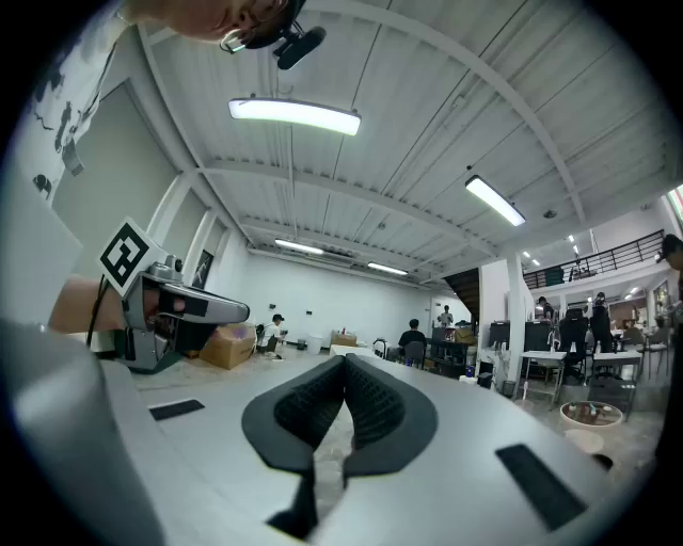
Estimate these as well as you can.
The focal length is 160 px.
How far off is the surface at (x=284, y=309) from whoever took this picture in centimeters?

496 centimetres

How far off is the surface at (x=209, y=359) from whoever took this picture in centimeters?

207 centimetres

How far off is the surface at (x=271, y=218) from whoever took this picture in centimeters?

358 centimetres

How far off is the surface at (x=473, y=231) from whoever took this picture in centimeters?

268 centimetres

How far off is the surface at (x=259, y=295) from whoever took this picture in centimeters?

486 centimetres

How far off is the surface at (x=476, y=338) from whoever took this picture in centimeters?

341 centimetres

